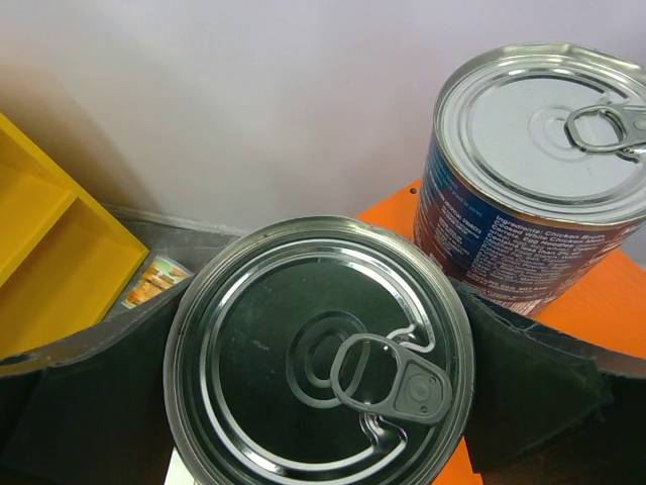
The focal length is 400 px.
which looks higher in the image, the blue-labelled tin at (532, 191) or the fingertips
The blue-labelled tin at (532, 191).
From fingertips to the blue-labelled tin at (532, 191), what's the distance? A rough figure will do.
8 cm.
